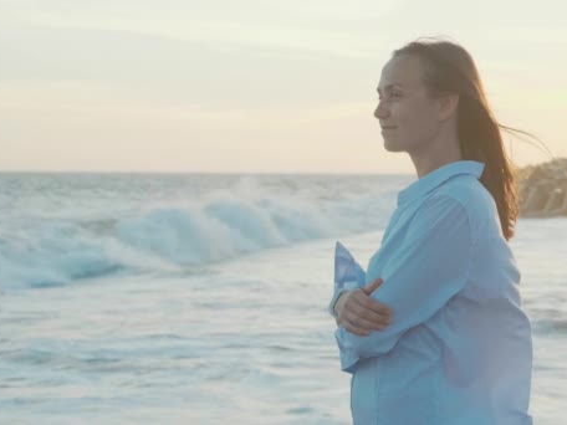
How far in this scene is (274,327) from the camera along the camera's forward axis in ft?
31.7

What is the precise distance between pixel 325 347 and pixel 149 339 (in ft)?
4.80

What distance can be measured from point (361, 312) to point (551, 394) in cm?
465

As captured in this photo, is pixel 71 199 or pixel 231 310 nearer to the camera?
pixel 231 310

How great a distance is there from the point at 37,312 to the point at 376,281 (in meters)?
9.42

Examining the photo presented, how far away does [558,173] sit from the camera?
34.5 m

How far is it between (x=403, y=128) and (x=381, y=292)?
432mm

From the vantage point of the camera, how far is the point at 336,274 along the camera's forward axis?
8.71 ft

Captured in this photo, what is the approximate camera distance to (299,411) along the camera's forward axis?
6421 mm

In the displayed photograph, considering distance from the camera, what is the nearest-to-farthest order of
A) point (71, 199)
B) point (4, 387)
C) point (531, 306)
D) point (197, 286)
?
point (4, 387) → point (531, 306) → point (197, 286) → point (71, 199)

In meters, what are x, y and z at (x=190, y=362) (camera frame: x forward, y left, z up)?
(8.09, 0.64, -1.04)

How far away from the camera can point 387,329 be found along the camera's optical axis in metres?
2.45

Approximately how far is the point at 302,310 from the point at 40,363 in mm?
3247

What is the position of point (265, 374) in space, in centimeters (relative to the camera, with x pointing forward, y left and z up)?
(749, 12, -104)

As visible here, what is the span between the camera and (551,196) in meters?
28.5

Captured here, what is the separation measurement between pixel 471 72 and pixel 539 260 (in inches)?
520

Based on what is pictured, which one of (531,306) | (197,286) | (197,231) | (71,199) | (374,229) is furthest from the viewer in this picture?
(71,199)

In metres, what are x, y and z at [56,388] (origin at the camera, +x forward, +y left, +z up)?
(7.20, 1.40, -1.09)

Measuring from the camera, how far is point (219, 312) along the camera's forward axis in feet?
35.4

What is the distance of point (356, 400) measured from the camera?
2.60 m

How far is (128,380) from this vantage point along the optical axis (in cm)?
740

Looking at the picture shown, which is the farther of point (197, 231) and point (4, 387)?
point (197, 231)
